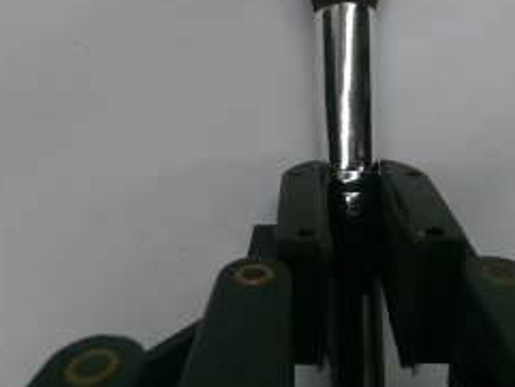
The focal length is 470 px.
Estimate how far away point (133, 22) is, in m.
0.11
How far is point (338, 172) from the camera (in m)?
0.09
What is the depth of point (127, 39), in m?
0.11
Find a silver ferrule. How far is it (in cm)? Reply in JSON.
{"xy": [345, 31], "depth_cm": 8.9}
